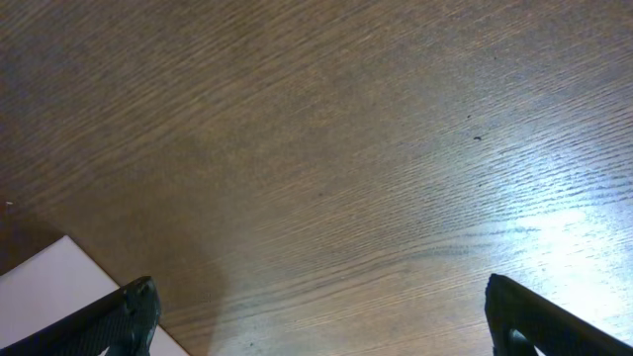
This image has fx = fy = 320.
### Can you tell how far the surface at (96,90) is from the camera? Give it in meters. Digits only.
0.217

### I need to know which of the surface at (527,114) and the surface at (285,242) is farther from the camera.
surface at (285,242)

### From the camera's point of view, is the surface at (95,54) or the surface at (408,283) farther away?
surface at (408,283)

### which one closer to camera, the surface at (117,297) or the surface at (382,95)?
surface at (117,297)

### distance from the surface at (527,114) to the surface at (117,297)? Give it in meters. Digits only.
0.223

### In the actual world, the surface at (285,242) is how far from the surface at (95,54)? Give it in meters. Digits only.
0.183

### Tell me how far it is between the surface at (382,95) and the surface at (96,90). Give it in meters. Digits only.
0.192

